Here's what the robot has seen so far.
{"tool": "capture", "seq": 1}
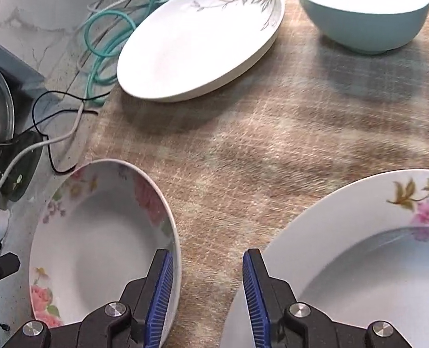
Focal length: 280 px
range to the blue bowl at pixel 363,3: 0.138 m.
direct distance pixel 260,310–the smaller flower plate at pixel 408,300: 0.107 m.
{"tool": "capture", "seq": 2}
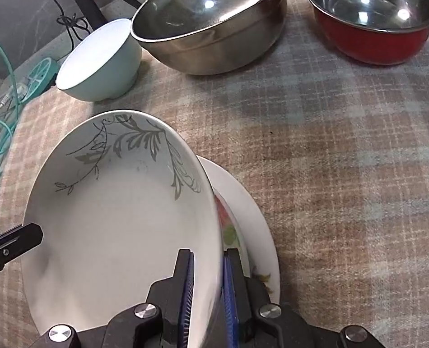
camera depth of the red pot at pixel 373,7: 0.191 m.
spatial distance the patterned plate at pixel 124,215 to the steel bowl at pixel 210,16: 0.211 m.
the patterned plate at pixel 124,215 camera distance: 0.181 m.
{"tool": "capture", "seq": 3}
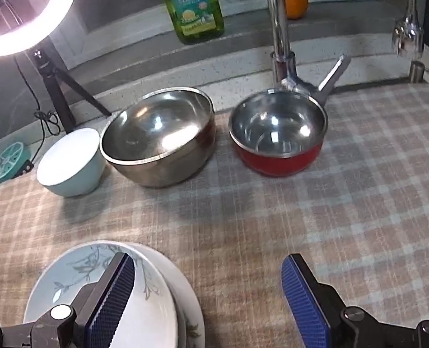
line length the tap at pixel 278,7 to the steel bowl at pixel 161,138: 0.232 m.
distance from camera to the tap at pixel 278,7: 0.295 m.
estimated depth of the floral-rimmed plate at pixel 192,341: 0.206 m.
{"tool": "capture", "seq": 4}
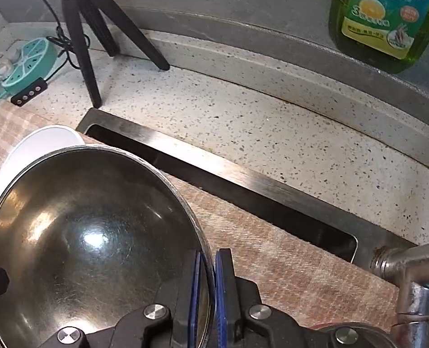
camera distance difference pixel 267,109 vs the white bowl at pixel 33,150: 0.083 m.
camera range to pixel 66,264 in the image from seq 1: 0.232 m.
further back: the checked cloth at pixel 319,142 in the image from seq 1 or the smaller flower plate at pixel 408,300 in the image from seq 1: The checked cloth.
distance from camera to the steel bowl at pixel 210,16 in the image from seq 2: 0.254 m.
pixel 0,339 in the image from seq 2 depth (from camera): 0.262 m.
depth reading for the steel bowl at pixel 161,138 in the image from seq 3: 0.368 m.
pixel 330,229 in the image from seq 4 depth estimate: 0.246 m.
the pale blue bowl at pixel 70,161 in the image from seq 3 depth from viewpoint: 0.344 m.
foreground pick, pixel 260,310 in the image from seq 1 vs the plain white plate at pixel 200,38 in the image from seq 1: Pixel 260,310 in the image from seq 1.
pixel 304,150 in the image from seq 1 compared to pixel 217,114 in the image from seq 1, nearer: Pixel 304,150 in the image from seq 1.
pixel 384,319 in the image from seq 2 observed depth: 0.134 m.
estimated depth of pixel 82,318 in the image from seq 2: 0.165 m.
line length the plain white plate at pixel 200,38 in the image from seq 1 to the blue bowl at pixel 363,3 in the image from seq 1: 0.181 m.
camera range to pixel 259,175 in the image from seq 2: 0.202 m.
